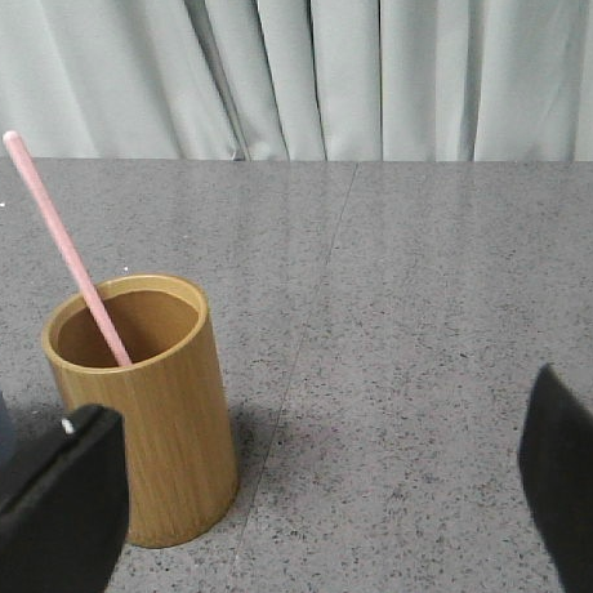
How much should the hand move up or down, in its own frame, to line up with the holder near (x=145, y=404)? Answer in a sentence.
It's 93 millimeters down in the gripper's frame.
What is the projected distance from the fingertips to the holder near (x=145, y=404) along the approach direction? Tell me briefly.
About 160 millimeters.
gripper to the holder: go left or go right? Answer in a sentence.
I'm going with left.
